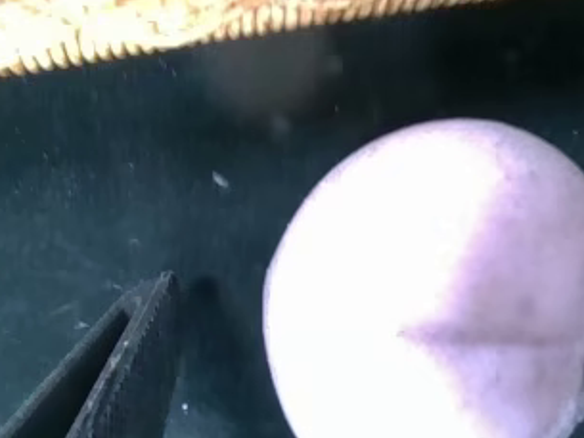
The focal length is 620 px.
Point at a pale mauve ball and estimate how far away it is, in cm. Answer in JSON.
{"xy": [443, 285], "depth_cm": 8.5}
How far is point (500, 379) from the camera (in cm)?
8.7
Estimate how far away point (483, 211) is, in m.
0.09
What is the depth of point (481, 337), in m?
0.09
